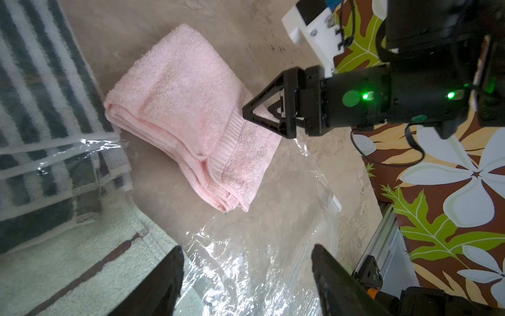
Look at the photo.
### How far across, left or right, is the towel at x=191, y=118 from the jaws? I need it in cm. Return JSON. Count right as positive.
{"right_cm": -6.8}

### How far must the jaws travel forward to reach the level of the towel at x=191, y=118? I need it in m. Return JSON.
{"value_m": 0.135}

